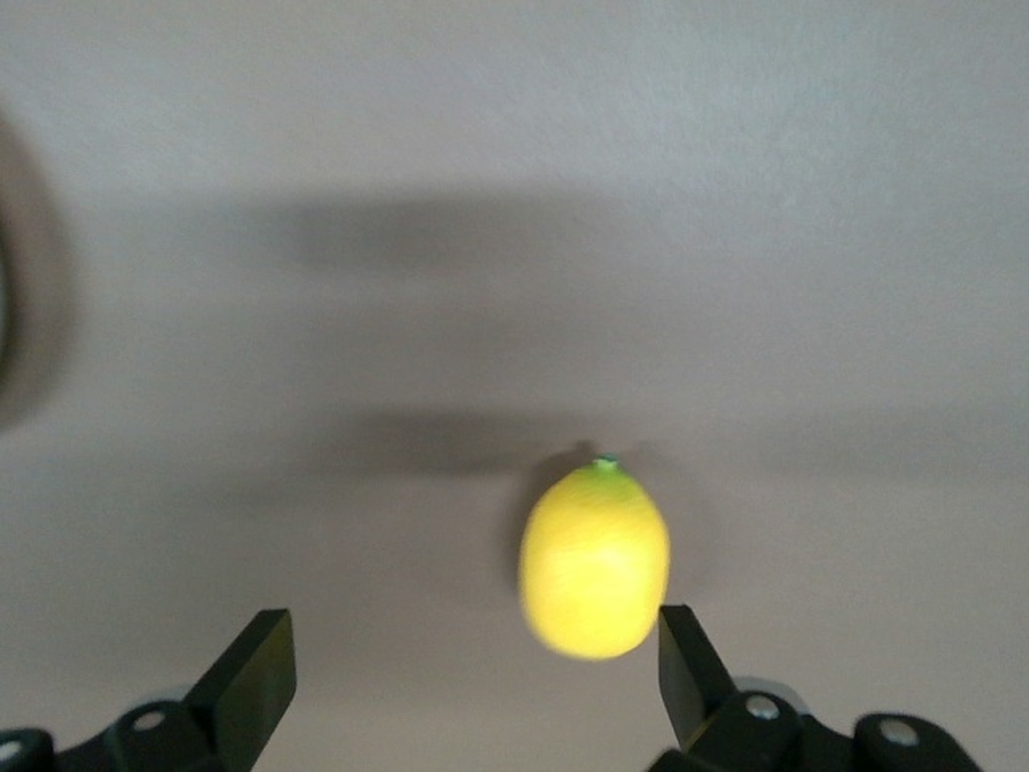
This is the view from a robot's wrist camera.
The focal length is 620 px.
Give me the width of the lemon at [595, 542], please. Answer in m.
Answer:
Looks like 0.06 metres.
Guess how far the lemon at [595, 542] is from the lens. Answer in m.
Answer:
0.24 metres.
